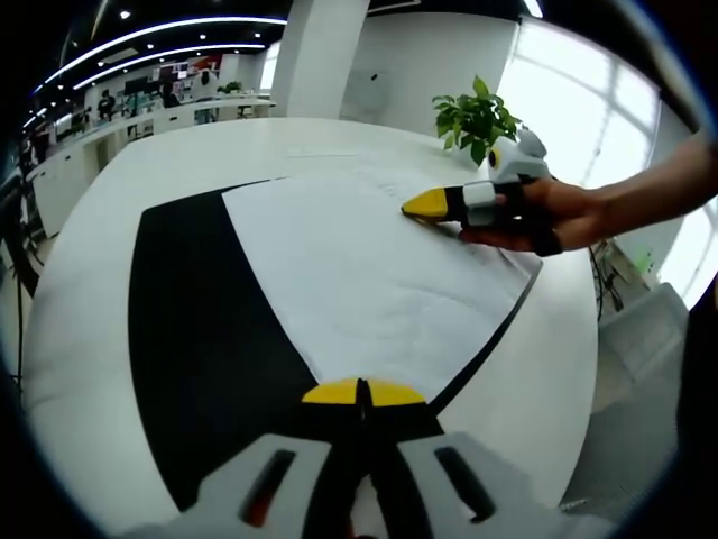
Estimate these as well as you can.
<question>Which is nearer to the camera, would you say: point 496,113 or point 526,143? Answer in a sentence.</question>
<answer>Point 526,143 is nearer the lens.</answer>
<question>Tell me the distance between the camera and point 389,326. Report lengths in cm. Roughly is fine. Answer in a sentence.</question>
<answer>The depth is 15 centimetres.</answer>
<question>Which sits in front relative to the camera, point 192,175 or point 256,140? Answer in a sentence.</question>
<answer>It looks like point 192,175 is nearer.</answer>
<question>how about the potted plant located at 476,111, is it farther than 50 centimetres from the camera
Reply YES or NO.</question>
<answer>YES.</answer>
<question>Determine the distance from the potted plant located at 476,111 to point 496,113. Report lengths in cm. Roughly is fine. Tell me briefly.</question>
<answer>roughly 9 centimetres</answer>
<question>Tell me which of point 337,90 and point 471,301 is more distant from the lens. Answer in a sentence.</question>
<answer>Point 337,90 is farther.</answer>
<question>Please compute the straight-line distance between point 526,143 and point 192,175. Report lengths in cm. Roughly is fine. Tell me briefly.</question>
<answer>About 46 centimetres, straight-line.</answer>
